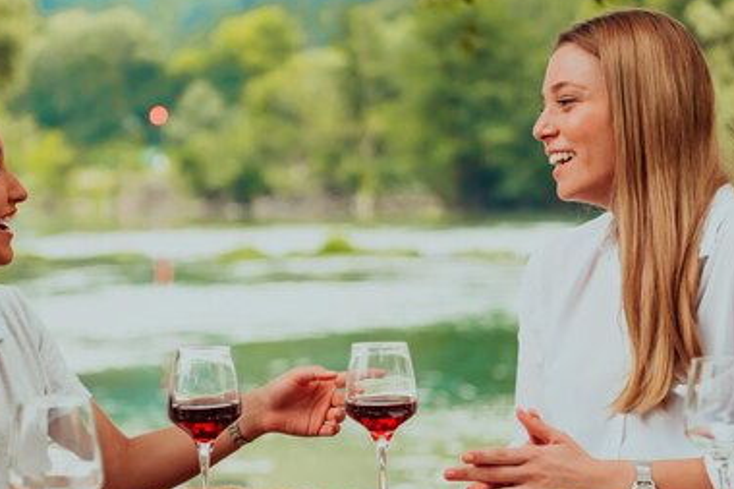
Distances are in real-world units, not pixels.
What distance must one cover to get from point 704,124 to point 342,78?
1743cm

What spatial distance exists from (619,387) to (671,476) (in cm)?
53

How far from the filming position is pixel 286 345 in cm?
1888

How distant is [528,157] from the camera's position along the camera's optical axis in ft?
62.9

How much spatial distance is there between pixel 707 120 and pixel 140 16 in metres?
17.1

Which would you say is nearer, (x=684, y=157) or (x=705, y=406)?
(x=705, y=406)

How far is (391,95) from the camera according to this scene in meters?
20.6

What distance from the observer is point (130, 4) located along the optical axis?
20086mm

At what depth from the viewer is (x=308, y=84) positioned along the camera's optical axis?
2053 cm

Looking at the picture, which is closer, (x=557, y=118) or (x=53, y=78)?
(x=557, y=118)

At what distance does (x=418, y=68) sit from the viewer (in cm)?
2044

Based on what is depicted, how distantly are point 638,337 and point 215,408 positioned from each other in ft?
3.10

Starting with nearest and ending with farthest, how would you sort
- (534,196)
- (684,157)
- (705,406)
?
1. (705,406)
2. (684,157)
3. (534,196)

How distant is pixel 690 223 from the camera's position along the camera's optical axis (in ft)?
9.88

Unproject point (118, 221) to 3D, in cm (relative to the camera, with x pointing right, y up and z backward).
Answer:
(-290, 27, -2042)

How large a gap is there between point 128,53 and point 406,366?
56.9 ft

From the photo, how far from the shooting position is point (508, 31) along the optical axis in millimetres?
19888

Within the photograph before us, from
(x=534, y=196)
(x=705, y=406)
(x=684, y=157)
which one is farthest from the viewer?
(x=534, y=196)

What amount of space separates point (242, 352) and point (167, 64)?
11.2 ft

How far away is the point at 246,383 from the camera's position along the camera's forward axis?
18.1 m

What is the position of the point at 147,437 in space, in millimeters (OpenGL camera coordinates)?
(-369, -325, -2943)

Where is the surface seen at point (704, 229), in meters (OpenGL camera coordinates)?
(0.57, 0.03, -3.00)

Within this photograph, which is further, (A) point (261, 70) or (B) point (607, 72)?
(A) point (261, 70)
